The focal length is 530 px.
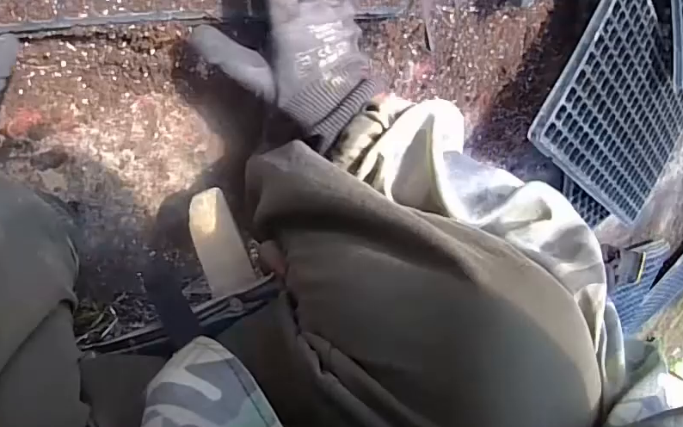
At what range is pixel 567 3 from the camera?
2.043 ft

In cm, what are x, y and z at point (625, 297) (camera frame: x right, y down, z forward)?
(79.0, 25.0, 129.2)

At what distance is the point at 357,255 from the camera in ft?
0.899

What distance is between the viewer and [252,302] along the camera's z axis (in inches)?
16.31

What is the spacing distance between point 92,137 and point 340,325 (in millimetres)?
313

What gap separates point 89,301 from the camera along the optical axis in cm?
53.2

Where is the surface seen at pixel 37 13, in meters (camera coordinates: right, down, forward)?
(-0.217, -0.144, 0.318)

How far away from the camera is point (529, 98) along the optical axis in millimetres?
709

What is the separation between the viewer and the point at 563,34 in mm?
646

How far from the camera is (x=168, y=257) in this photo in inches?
21.50

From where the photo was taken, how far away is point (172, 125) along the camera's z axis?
47.2 cm

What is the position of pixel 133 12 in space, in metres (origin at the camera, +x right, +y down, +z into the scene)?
(-0.154, -0.151, 0.356)

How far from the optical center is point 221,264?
0.426 meters

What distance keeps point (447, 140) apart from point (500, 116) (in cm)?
32.8
